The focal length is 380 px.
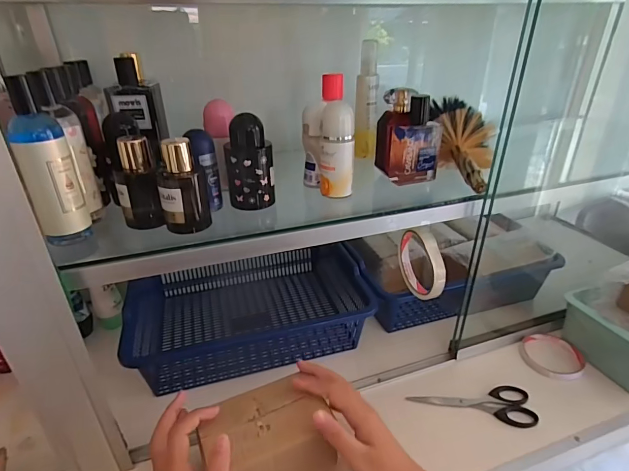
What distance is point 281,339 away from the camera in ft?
1.973

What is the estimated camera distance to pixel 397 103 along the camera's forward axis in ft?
1.589

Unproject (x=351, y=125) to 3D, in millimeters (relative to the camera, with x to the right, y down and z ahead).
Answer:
(42, -125, 433)

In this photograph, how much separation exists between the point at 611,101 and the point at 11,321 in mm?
1790

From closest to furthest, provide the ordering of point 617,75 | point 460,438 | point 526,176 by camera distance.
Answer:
point 460,438 → point 526,176 → point 617,75

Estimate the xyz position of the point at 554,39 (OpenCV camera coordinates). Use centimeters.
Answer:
(50.9, -41.5, 81.2)

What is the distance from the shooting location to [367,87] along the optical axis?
0.552 meters

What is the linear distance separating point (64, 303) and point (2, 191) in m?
0.100

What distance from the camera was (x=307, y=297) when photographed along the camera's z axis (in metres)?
0.691

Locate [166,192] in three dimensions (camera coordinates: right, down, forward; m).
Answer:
(-0.142, -0.042, 0.367)

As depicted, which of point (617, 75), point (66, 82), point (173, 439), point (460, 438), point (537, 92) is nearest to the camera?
point (173, 439)

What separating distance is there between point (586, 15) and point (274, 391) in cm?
89.9

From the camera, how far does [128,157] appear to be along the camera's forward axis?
37.4cm

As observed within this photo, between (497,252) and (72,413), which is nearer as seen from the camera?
(72,413)

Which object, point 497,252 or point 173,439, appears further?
point 497,252

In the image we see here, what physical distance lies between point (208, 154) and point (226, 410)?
0.267 meters

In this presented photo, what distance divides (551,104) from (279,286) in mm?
738

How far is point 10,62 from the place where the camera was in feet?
1.574

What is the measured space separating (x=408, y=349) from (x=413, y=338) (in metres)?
0.022

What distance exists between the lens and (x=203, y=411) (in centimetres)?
37.4

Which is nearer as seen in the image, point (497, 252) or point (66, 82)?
point (66, 82)

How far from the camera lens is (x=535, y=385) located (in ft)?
1.725

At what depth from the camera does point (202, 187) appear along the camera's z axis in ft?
1.266
